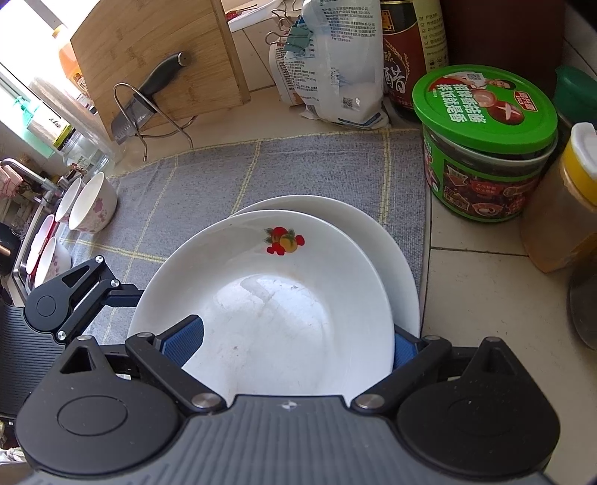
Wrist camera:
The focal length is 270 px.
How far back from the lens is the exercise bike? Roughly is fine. no exercise bike visible
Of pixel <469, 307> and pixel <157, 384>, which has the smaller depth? pixel <157, 384>
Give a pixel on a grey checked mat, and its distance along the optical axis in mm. <209, 187>, 305 millimeters
